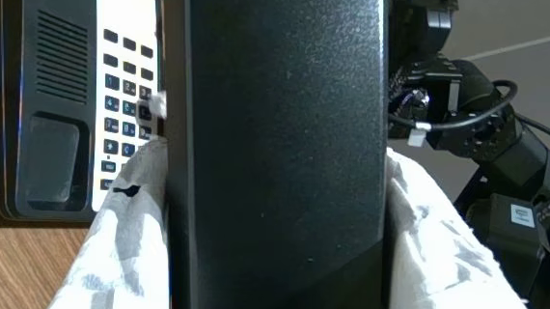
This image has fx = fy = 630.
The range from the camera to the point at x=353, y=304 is 0.10 metres.
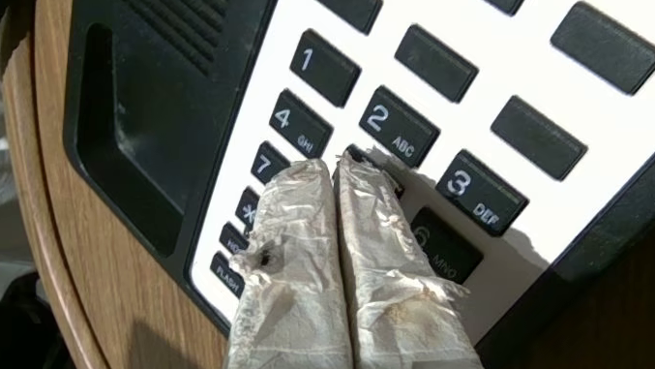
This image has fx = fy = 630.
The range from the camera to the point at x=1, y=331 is 0.54 metres.
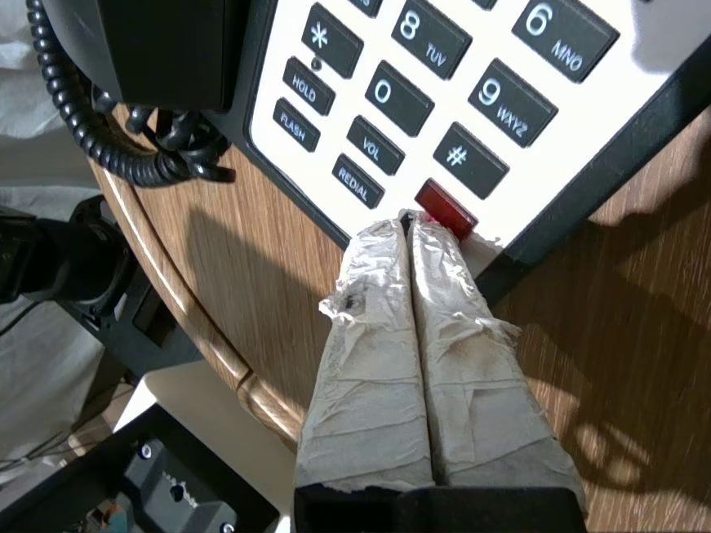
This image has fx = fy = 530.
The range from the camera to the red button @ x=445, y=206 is 0.11 metres.
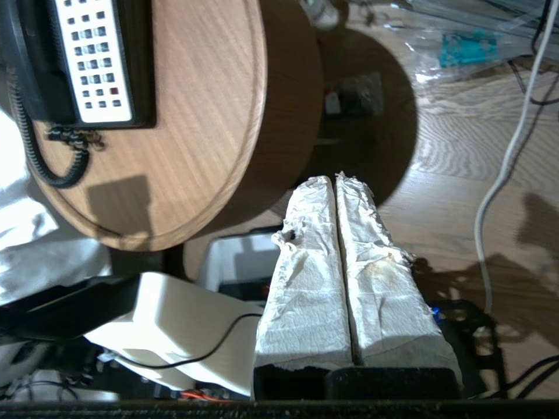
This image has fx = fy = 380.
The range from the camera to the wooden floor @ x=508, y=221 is 0.78 metres.
